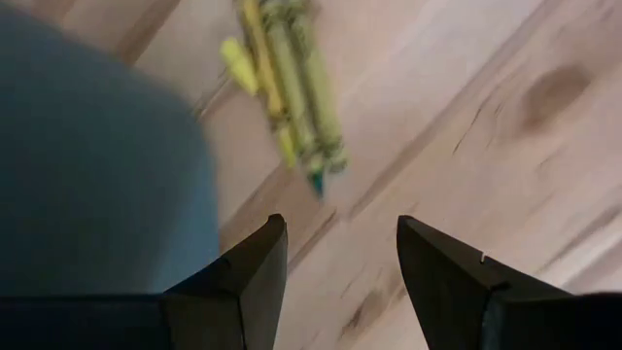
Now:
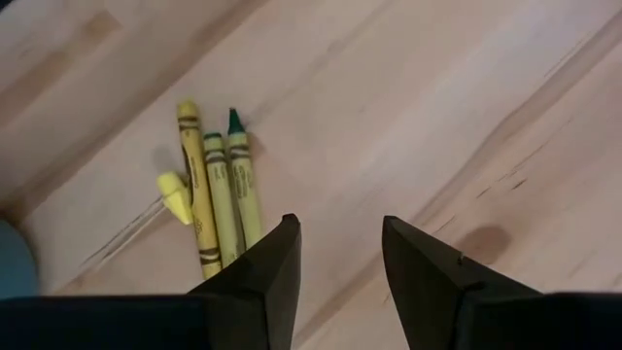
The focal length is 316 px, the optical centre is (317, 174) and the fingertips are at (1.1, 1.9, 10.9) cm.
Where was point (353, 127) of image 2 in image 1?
out of view
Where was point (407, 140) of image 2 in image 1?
out of view
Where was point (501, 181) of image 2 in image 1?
[586, 13]
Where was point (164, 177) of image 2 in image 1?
[227, 45]
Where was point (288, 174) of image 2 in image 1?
[349, 31]
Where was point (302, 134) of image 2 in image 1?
out of view
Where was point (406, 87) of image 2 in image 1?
out of view
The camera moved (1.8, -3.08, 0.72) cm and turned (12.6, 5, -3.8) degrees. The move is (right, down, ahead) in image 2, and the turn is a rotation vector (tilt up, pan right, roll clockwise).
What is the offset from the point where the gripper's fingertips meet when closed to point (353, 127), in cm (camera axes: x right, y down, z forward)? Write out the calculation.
In image 1: out of view, so can't triangulate
Estimated depth: about 14.7 cm
Right of the camera = (x - centre x) * depth / focal length = (353 - 317) * 14.7 / 316 = 1.7 cm
Down from the camera = (y - centre y) * depth / focal length = (127 - 174) * 14.7 / 316 = -2.2 cm
From the fingertips = (right, down, depth) - fingertips = (1.7, -2.2, 14.7) - (1.1, 1.9, 10.9) = (0.6, -4.1, 3.8) cm
Would closing now pinch that exact spot? no
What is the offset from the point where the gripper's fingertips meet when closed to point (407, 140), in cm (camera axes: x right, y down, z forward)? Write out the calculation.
In image 1: out of view, so can't triangulate
Estimated depth: about 14.5 cm
Right of the camera = (x - centre x) * depth / focal length = (407 - 317) * 14.5 / 316 = 4.1 cm
Down from the camera = (y - centre y) * depth / focal length = (140 - 174) * 14.5 / 316 = -1.6 cm
From the fingertips = (right, down, depth) - fingertips = (4.1, -1.6, 14.5) - (1.1, 1.9, 10.9) = (3.0, -3.5, 3.6) cm
Would closing now pinch that exact spot? no
